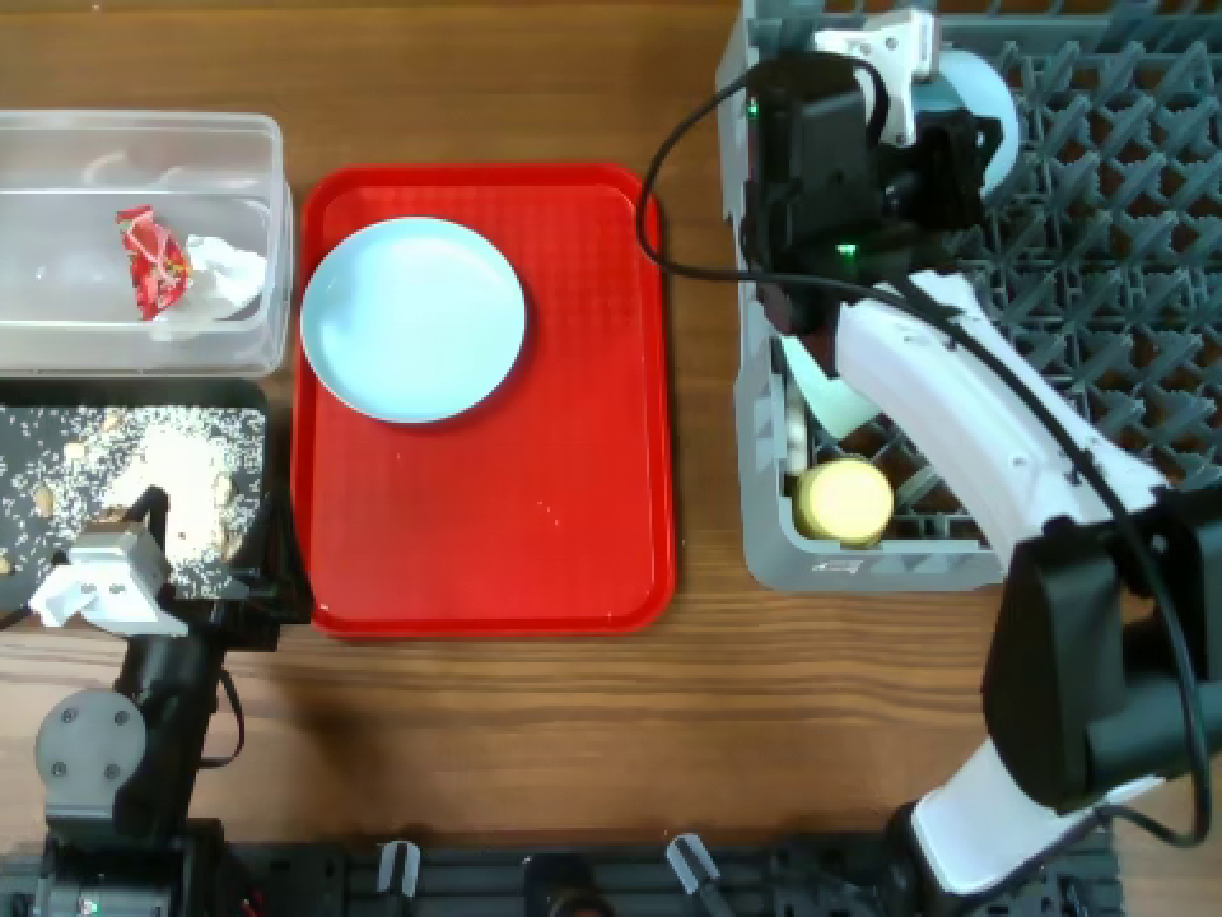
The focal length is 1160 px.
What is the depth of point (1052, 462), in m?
0.484
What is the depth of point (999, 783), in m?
0.568
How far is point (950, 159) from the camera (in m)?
0.679
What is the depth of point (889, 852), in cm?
71.3
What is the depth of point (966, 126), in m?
0.684
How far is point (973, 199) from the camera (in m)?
0.688
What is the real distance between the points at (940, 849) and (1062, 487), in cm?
28.3
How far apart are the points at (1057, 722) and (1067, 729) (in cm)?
0.6
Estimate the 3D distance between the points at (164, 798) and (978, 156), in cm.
63.5
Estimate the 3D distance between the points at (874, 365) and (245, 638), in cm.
39.3
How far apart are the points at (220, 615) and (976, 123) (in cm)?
56.1
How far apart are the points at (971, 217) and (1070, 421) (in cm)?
22.8
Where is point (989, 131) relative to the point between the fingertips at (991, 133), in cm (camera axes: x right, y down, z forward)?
-0.5, 0.1, -0.9
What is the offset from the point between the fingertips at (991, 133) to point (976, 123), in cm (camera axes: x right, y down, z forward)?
-1.8, -0.1, -2.0
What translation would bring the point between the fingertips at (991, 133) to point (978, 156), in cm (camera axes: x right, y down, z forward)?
-1.5, 1.9, -1.6
